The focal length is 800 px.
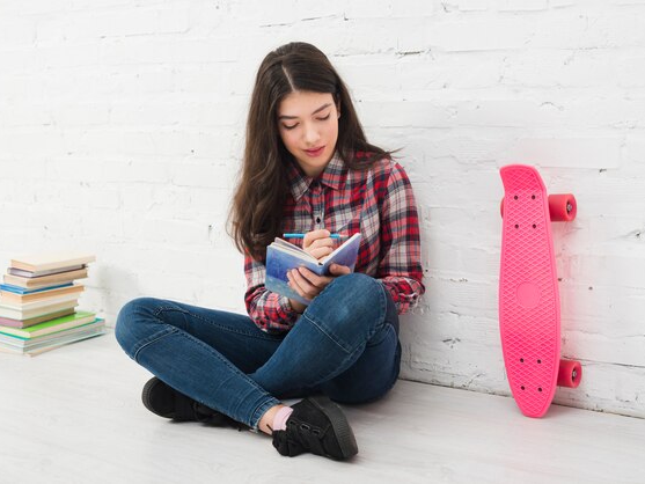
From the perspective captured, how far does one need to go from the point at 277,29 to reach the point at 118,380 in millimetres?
1138

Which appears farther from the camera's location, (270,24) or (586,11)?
(270,24)

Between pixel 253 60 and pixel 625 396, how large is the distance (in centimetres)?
143

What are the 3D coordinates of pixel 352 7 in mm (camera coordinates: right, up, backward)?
(84, 655, -2234)

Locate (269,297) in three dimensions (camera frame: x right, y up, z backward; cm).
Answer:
(-14, -14, -206)

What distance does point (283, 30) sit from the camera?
238cm

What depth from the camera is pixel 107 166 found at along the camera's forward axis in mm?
2828

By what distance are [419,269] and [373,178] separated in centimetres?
27

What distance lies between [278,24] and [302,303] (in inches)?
35.8

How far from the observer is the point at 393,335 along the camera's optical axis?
194 cm

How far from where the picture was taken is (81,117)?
9.39ft

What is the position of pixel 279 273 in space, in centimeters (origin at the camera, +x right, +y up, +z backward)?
(-10, -7, -182)

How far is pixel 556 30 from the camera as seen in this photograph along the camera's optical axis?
194 cm

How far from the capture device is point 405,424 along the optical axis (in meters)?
1.95

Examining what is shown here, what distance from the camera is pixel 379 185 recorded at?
2096 mm

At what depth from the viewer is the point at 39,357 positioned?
2604 mm

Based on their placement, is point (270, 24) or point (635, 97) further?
point (270, 24)

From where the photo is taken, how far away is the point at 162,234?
2744 millimetres

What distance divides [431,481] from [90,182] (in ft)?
5.85

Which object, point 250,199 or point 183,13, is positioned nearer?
point 250,199

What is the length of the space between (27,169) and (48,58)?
430 mm
